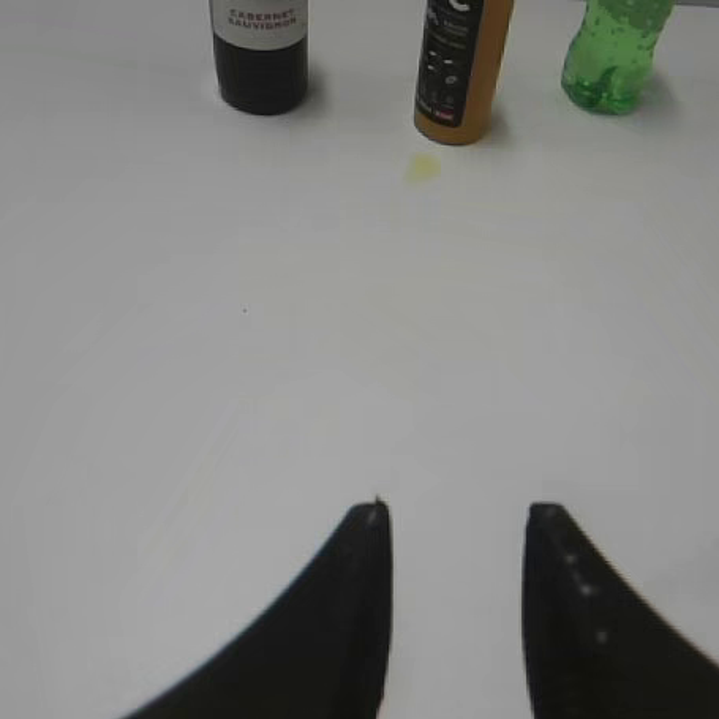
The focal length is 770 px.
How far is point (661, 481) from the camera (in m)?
0.38
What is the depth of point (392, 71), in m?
0.57
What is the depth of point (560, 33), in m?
0.63
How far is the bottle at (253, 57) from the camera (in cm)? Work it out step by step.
Physical span ≈ 5.6 cm
Edges: (215, 57), (305, 57)
Span in the image = 305 − 215 = 90 px
Depth = focal length × physical span ÷ span in the image = 770 × 5.6 ÷ 90 = 47.9 cm
